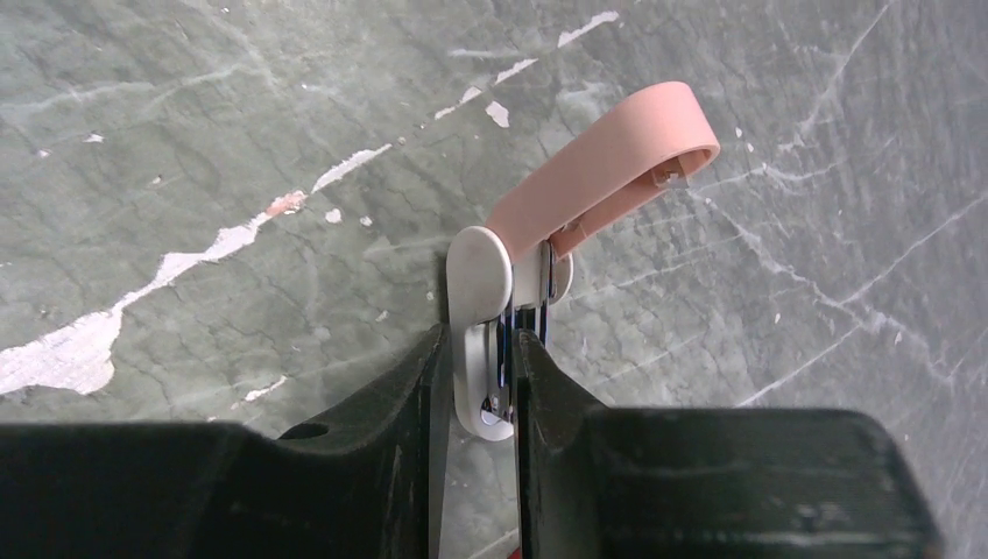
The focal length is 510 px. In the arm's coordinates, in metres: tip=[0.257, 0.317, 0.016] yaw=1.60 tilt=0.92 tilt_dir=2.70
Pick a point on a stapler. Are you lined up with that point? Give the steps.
Stapler: at (481, 290)
Going straight down, the gripper lands at: (483, 340)
Offset right in the image ≈ -0.005 m
Offset up in the image ≈ 0.015 m
Image right, in the arm's axes = (cos(yaw), sin(yaw)) = (cos(1.60), sin(1.60)) = (-0.029, 1.000)
Image up, in the arm's axes = (-sin(yaw), cos(yaw)) = (-1.000, -0.029)
Move = offset right × image right + offset up × image up = -0.005 × (-0.029, 1.000) + 0.015 × (-1.000, -0.029) = (-0.015, -0.005) m
New position = tip + move = (0.257, 0.317) + (-0.015, -0.005) = (0.242, 0.312) m
Length of the move = √((-0.015)² + (-0.005)²) = 0.016 m
Lined up (within 0.02 m)? 0.016 < 0.02, so yes
